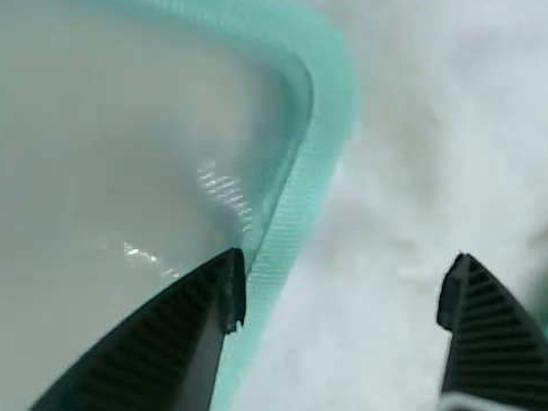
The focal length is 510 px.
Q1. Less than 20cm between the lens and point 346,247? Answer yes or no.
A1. Yes

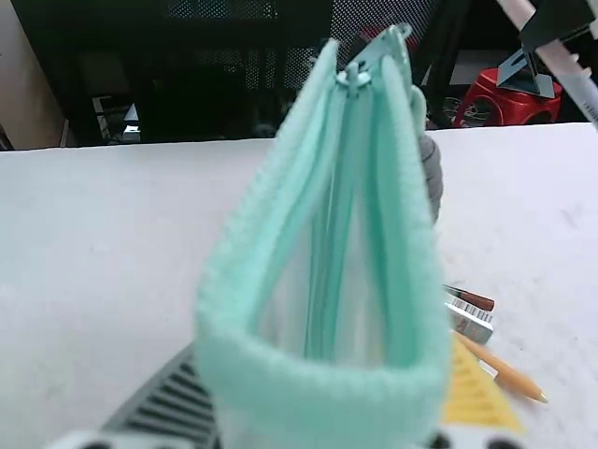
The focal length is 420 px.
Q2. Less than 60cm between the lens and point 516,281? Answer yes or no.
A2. Yes

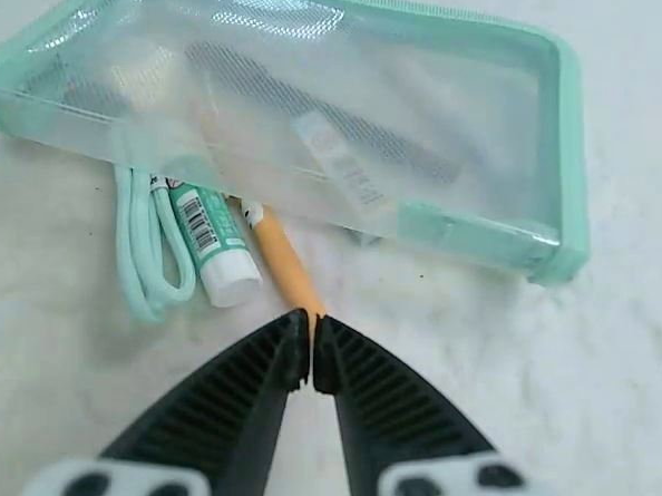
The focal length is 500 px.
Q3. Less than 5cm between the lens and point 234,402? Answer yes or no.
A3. No

